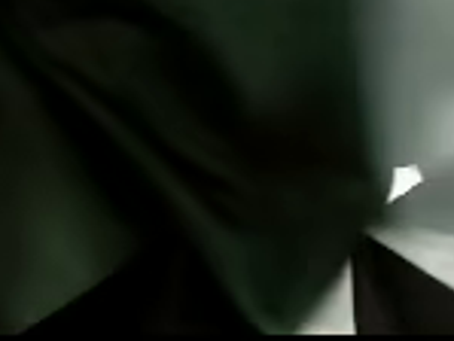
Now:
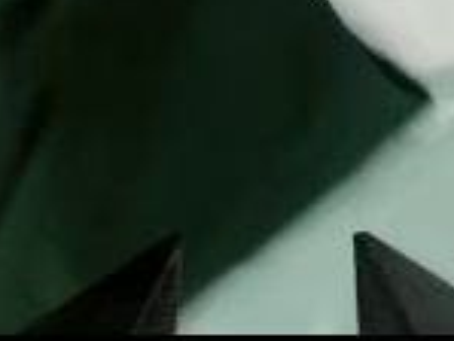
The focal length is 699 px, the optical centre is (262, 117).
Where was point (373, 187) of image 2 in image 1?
out of view
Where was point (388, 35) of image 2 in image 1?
out of view
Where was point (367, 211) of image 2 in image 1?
out of view
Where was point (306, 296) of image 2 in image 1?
out of view
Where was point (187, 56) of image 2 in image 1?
out of view
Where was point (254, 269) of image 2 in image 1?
out of view
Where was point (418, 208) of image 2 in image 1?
out of view
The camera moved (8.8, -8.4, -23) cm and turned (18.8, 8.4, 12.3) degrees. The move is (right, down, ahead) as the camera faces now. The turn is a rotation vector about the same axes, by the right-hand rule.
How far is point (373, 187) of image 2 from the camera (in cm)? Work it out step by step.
Same point in image 1: out of view, so can't triangulate
Depth by eye ≈ 28.4 cm
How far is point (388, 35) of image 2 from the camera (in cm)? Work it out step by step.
Same point in image 1: out of view, so can't triangulate
Depth by eye ≈ 26.6 cm
